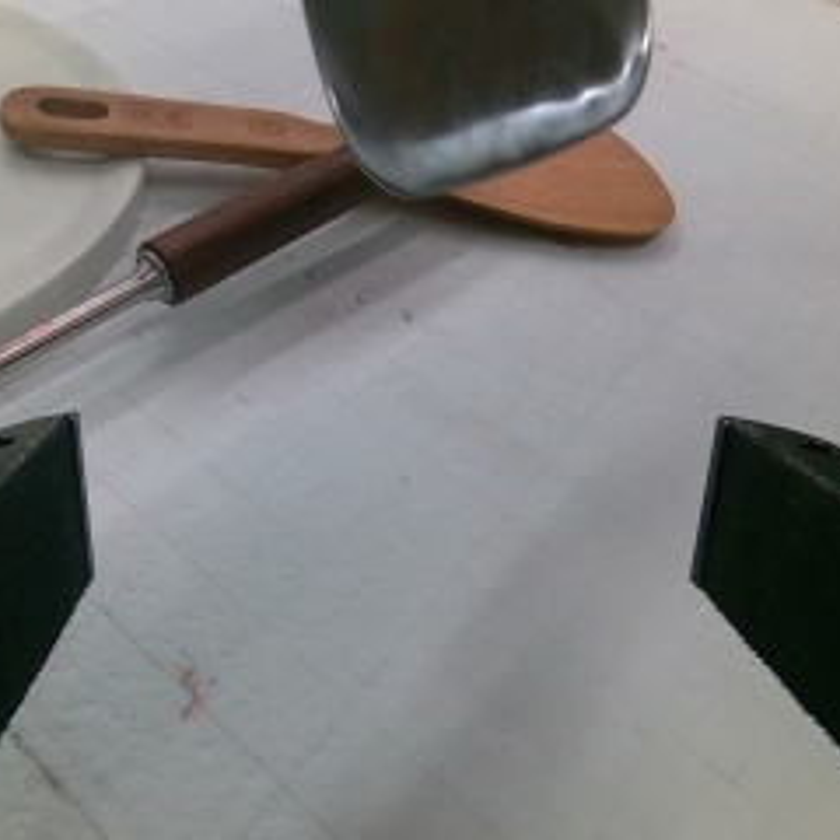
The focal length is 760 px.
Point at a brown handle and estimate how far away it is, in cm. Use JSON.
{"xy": [239, 232], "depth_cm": 19.1}
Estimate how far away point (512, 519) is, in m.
0.174
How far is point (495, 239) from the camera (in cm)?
24.6
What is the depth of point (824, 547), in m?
0.079
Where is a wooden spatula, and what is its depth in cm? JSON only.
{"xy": [589, 194], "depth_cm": 25.8}
